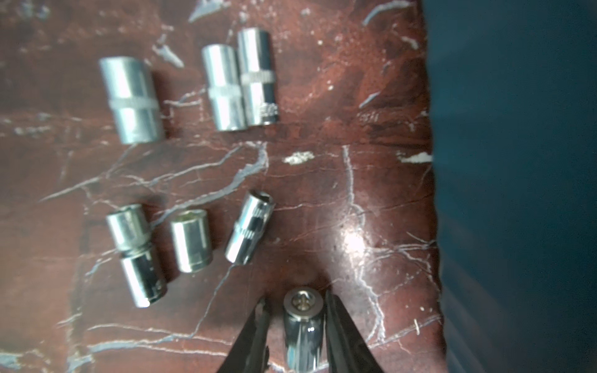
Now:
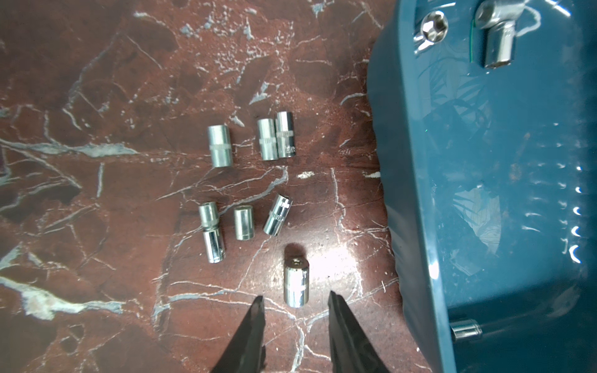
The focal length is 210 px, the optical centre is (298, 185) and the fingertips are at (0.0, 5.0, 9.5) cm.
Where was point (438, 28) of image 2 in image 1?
out of view
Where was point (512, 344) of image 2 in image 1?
out of view
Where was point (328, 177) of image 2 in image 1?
[338, 161]
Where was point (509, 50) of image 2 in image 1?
out of view
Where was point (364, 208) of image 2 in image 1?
[396, 212]
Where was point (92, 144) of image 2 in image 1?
out of view
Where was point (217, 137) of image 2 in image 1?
[120, 83]
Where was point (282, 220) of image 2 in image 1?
[258, 236]
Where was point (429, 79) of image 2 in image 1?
out of view
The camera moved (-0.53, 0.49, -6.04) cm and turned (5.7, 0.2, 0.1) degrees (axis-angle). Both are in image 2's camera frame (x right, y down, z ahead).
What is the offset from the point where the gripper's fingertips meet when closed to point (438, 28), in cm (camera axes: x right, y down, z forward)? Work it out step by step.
In image 1: out of view, so can't triangulate
Estimated depth ≈ 11.5 cm
Right of the camera ≈ 7.7 cm
Down from the camera ≈ -8.1 cm
Offset = (right, down, depth) − fingertips = (7.7, -8.1, 11.5) − (0.0, 5.0, 9.5) = (7.7, -13.1, 2.0) cm
Is that point where the fingertips would close? no
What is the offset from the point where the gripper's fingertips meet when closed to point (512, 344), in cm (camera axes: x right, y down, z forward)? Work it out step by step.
In image 1: out of view, so can't triangulate
Estimated depth ≈ 15.0 cm
Right of the camera ≈ 15.4 cm
Down from the camera ≈ 10.7 cm
Offset = (right, down, depth) − fingertips = (15.4, 10.7, 15.0) − (0.0, 5.0, 9.5) = (15.4, 5.7, 5.5) cm
Is that point where the fingertips would close? no
